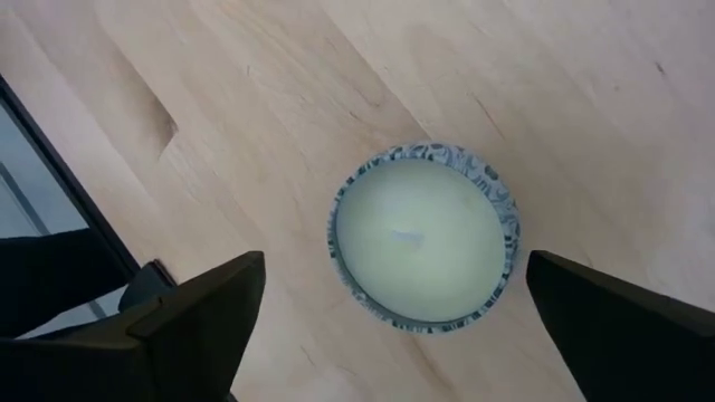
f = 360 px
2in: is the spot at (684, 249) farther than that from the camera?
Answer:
yes
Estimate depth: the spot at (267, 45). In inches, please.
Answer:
6.1in
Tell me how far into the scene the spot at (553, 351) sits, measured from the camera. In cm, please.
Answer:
14.0cm
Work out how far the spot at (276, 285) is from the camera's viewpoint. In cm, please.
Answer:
18.7cm
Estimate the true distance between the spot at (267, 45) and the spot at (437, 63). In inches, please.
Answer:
2.9in
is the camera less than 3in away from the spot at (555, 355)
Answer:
no
